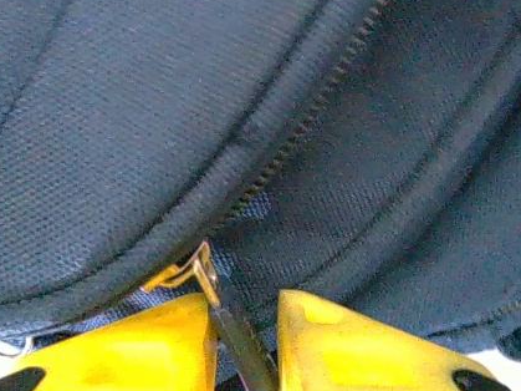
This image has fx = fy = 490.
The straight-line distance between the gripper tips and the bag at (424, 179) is 0.045 meters.
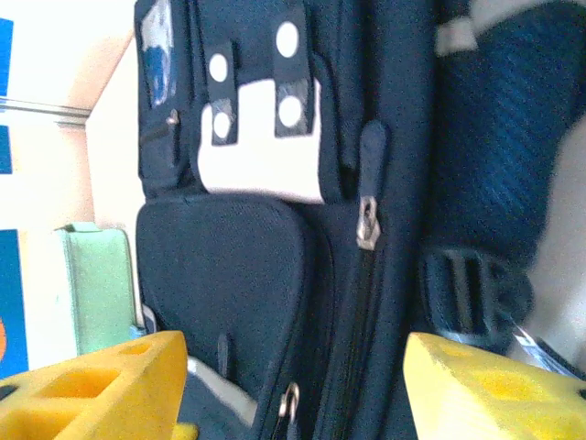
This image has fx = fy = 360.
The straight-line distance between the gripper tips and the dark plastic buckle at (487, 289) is 0.076 meters.
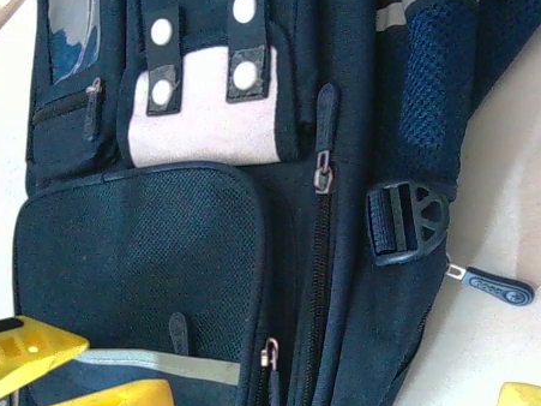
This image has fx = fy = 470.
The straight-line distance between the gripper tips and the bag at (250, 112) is 0.168 meters.
